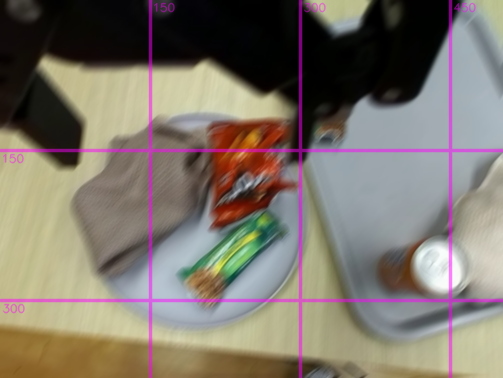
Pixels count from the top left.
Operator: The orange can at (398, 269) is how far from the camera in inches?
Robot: 15.4 inches
